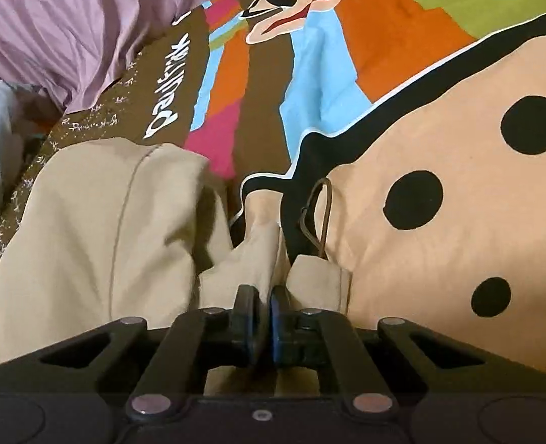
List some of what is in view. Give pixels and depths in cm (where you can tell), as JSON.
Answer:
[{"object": "bedspread", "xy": [410, 22], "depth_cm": 27.1}, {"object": "beige garment", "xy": [97, 235]}]

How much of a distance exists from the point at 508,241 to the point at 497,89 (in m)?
0.097

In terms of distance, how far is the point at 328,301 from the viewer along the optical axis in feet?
0.479

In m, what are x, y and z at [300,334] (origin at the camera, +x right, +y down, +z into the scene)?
(0.007, 0.030, 0.099)

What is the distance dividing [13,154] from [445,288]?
1211mm

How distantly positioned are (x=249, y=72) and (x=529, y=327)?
0.459m

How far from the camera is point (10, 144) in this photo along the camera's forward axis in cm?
93.5

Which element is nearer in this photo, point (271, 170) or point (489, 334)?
point (489, 334)

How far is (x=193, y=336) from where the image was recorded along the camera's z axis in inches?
3.36

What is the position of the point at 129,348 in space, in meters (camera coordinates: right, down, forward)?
(-0.032, 0.028, 0.077)

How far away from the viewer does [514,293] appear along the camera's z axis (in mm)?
103

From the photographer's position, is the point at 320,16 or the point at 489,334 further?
the point at 320,16

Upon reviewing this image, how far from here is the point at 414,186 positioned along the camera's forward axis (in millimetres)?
173

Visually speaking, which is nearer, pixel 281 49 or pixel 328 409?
pixel 328 409

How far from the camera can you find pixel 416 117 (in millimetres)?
211

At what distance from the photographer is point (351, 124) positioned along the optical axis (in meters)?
0.258

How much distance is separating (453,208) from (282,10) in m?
0.560

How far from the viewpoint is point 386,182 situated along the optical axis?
0.634 feet
